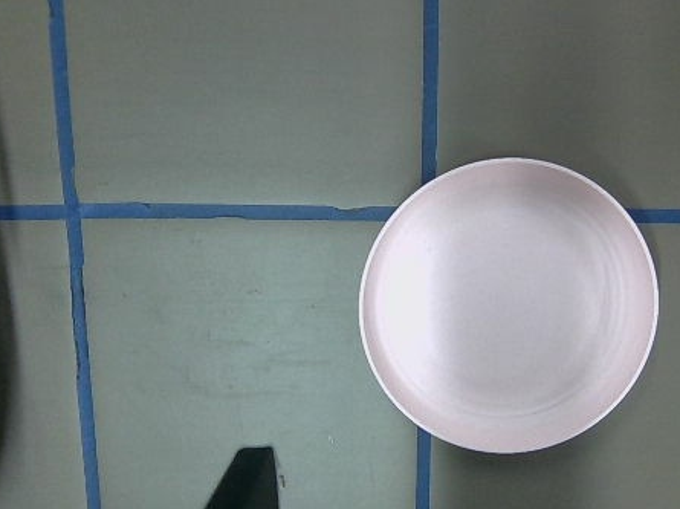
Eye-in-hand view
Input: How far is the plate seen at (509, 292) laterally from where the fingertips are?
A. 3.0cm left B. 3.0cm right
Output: B
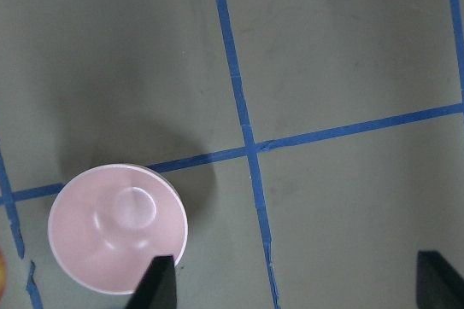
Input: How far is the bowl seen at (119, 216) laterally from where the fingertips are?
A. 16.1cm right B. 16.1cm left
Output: B
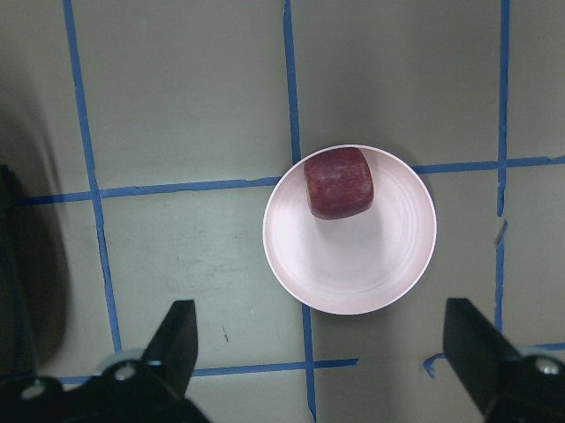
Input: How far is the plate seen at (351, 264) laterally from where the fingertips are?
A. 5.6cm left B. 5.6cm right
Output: B
